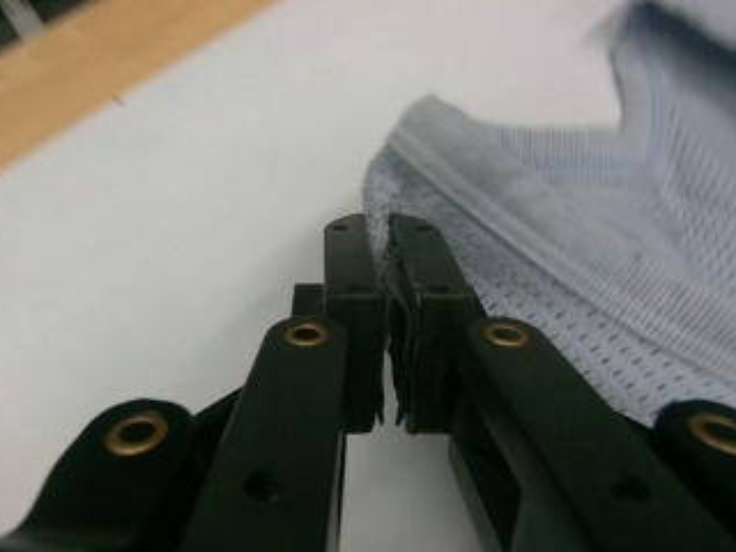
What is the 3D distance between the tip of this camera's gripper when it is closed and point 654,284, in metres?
0.083

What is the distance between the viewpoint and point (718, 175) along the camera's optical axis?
0.161 m

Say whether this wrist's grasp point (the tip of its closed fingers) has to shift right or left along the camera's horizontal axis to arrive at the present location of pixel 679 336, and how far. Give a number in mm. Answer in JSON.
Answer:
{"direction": "right", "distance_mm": 81}

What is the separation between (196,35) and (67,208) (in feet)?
0.376

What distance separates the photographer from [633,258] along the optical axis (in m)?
0.142

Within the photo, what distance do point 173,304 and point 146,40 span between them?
157 millimetres

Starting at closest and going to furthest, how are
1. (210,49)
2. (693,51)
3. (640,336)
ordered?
(640,336) → (693,51) → (210,49)

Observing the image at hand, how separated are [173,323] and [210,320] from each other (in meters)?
0.012

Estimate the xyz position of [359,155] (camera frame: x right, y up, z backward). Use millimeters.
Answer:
(-3, 44, -181)

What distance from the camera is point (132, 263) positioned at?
0.544ft

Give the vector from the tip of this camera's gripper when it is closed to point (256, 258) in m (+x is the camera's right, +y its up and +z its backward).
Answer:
(-0.036, 0.001, -0.057)

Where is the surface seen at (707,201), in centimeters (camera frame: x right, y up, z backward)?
(10.5, 2.3, -15.9)

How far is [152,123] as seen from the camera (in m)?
0.193

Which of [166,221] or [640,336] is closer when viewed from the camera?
[640,336]

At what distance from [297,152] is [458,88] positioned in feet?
0.220

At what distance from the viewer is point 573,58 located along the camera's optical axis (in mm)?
198

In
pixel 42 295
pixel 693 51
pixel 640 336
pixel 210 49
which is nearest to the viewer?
pixel 640 336

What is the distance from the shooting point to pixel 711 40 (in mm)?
179

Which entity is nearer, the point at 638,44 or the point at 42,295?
the point at 42,295

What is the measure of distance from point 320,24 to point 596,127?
120mm

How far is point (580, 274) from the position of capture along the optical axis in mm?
142

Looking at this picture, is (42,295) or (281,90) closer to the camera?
(42,295)

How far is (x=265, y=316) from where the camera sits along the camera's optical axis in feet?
0.510

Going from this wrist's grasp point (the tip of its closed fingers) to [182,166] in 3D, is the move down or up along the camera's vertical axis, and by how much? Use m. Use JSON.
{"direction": "up", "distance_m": 0.036}

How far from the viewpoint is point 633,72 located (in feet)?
0.620

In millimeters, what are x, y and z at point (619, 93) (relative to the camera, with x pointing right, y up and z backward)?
(92, 67, -188)

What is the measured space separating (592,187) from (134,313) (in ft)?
0.501
